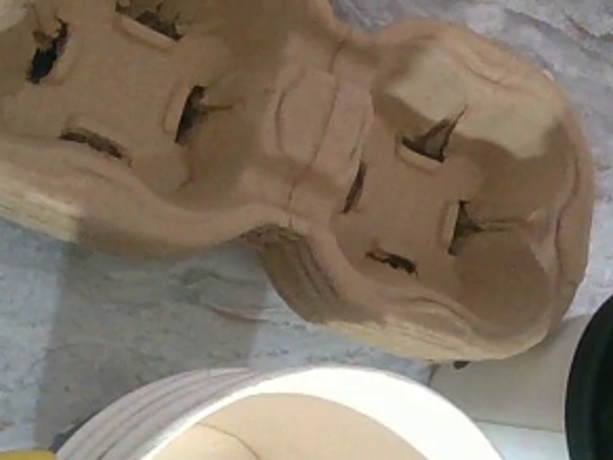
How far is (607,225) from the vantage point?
1.314ft

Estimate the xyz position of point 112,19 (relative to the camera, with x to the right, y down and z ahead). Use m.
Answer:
(-0.062, -0.068, 0.272)

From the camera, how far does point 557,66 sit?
402mm

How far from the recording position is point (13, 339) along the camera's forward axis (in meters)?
0.289

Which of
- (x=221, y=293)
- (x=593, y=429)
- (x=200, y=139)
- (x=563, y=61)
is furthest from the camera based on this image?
(x=563, y=61)

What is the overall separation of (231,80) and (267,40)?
0.057 ft

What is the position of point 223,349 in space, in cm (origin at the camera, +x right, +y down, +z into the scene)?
(-3.0, 4.4, 31.6)

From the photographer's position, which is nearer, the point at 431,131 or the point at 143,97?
the point at 143,97

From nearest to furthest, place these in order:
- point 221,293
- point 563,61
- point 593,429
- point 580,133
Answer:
1. point 593,429
2. point 580,133
3. point 221,293
4. point 563,61

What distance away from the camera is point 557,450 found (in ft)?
0.809

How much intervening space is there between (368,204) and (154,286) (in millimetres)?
83

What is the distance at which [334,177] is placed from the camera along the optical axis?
0.824 feet

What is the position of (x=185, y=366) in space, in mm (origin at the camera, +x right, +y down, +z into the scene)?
(-43, 49, 310)

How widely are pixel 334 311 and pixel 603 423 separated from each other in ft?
0.282

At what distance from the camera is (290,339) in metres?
0.327

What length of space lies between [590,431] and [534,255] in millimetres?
74

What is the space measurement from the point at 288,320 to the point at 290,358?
15mm

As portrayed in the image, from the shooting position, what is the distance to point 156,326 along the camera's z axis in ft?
1.009

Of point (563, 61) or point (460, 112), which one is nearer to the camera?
point (460, 112)

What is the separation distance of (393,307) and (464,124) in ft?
0.282

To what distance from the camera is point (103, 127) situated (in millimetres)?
266

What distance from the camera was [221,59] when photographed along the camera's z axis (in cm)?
28.2

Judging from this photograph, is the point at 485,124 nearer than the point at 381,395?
No
